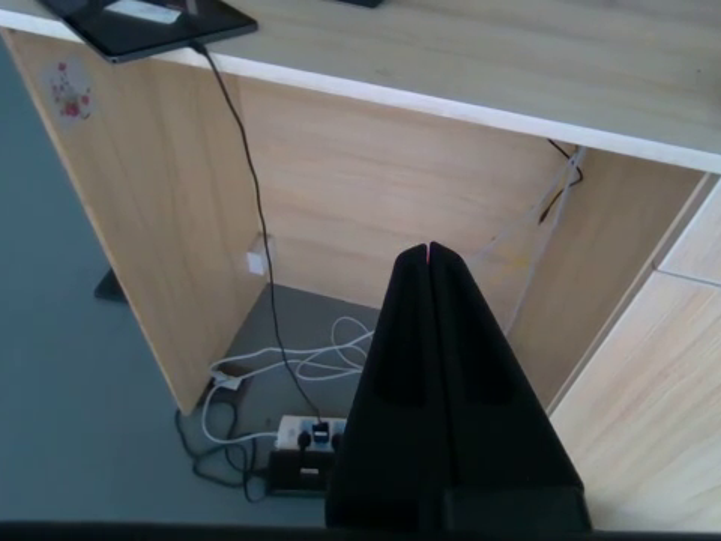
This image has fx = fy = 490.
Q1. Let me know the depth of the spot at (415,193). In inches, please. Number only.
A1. 46.3

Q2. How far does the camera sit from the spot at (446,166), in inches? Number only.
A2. 43.5

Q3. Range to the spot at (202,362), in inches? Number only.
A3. 49.8

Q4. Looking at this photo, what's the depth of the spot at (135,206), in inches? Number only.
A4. 32.8

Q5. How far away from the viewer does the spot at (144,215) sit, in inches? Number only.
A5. 34.2

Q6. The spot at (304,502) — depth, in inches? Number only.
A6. 45.5

